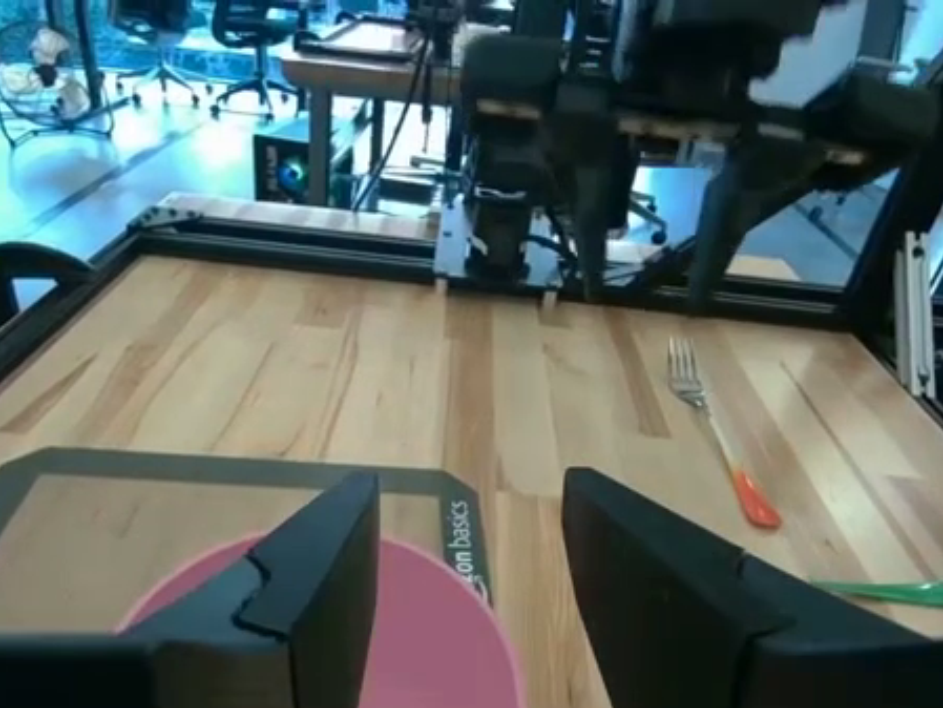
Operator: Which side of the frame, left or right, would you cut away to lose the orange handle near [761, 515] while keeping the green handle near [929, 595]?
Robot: left
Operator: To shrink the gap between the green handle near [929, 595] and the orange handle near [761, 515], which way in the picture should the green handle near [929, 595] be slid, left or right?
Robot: left
